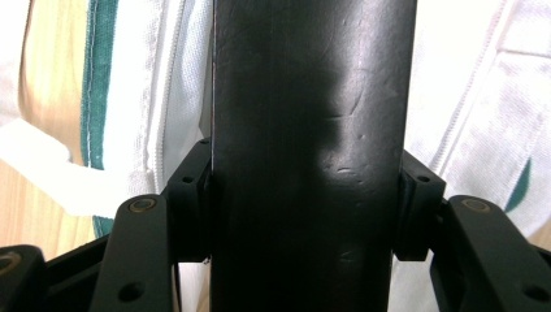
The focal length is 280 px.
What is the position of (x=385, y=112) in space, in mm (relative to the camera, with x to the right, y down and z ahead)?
(29, -12, 75)

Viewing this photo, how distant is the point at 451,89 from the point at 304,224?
0.108 m

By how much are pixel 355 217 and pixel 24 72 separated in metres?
0.259

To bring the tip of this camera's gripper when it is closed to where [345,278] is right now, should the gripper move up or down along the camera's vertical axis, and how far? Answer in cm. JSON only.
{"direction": "down", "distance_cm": 3.3}

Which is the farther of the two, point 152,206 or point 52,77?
point 52,77

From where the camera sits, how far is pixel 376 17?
0.072 meters

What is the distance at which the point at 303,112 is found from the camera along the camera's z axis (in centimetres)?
7.6

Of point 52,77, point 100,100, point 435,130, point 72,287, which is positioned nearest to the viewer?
point 72,287

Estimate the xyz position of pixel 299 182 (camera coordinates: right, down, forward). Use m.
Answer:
(0.007, 0.007, 0.078)

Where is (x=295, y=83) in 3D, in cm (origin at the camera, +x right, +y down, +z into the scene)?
(0.5, -1.9, 7.5)

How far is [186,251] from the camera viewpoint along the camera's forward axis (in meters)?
0.078

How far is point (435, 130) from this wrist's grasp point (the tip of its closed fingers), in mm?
76

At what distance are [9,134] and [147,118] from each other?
10.3 centimetres

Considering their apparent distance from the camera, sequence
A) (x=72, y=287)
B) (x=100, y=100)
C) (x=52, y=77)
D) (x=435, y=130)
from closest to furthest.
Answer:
(x=72, y=287) < (x=100, y=100) < (x=435, y=130) < (x=52, y=77)

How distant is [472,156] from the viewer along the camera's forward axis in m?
0.131

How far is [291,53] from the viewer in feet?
0.243

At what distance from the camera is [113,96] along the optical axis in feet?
0.388

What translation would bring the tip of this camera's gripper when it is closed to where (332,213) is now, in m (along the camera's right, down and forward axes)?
(0.006, 0.014, -0.033)

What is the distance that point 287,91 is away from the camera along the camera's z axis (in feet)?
0.247

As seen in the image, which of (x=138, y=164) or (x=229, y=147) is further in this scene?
(x=138, y=164)

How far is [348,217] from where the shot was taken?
78 mm

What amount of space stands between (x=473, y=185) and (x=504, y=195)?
12 millimetres

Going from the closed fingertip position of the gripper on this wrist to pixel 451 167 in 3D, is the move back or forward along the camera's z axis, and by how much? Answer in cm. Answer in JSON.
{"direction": "forward", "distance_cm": 2.5}

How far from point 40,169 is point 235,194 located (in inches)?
4.96

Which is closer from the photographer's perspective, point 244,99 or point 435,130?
point 244,99

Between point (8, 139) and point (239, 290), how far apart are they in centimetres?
16.7

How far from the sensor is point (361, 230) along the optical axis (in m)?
0.078
